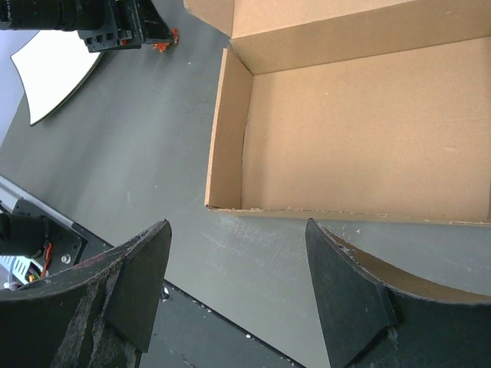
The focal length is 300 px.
How far is the cardboard at x=379, y=136 from the end of the gripper fingers?
8.6 in.
